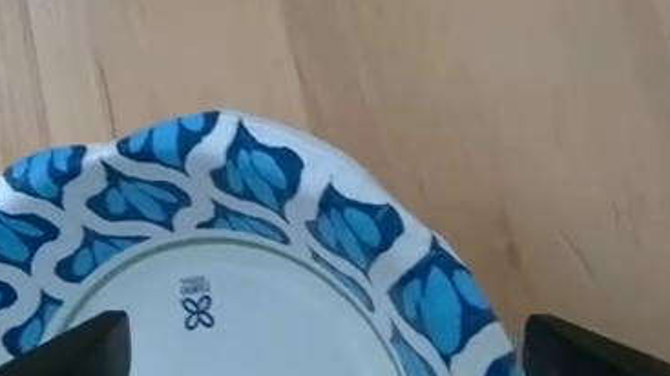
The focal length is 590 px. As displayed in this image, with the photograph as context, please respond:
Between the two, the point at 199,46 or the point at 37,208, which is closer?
the point at 37,208

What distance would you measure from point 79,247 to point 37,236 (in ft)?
0.04

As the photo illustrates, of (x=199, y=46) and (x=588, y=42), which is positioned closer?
(x=588, y=42)

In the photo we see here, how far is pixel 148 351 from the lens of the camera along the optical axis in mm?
181

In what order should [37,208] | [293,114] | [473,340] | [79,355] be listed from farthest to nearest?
[293,114], [37,208], [473,340], [79,355]

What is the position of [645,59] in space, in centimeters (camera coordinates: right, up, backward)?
(7.9, 3.2, -16.1)

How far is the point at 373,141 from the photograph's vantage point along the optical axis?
0.18 meters

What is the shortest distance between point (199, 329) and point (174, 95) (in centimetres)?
7.7

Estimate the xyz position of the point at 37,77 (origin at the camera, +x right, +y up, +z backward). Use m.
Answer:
(-0.109, 0.041, -0.212)

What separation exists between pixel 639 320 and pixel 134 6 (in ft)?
0.60

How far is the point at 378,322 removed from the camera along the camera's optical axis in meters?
0.15

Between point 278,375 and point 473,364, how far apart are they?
0.231 ft

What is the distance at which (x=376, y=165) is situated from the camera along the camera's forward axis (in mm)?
175

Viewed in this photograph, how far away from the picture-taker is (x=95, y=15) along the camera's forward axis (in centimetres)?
20.8

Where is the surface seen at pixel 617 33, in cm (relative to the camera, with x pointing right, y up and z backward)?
(7.3, 3.9, -16.3)

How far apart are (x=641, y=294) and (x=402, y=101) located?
80 mm

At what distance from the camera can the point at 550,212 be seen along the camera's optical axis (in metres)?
0.16

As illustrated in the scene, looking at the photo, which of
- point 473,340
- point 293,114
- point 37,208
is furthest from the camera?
point 293,114

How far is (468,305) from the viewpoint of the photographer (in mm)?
119

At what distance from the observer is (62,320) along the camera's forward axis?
0.594 ft

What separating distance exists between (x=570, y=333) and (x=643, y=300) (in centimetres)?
6.6

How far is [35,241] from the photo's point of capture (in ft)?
0.53

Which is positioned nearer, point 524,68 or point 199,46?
point 524,68
